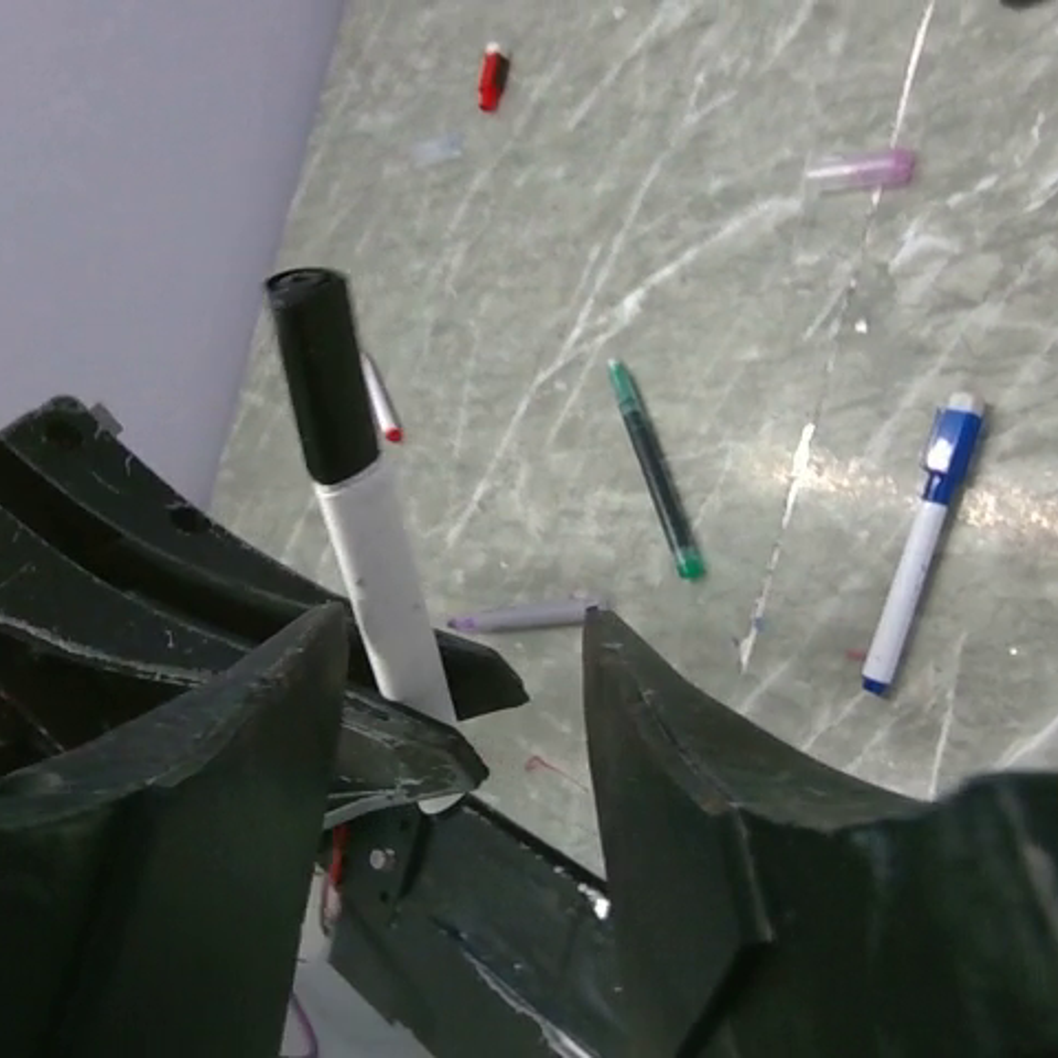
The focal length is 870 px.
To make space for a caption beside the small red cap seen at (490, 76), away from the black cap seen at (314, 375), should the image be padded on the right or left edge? Right
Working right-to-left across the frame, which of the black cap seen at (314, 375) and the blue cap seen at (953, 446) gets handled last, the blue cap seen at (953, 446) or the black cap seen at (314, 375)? The black cap
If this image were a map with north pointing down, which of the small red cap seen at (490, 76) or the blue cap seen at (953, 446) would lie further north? The blue cap
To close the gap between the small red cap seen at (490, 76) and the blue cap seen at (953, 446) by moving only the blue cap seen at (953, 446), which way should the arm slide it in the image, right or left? Left
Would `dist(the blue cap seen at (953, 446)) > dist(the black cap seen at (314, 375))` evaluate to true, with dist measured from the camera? Yes
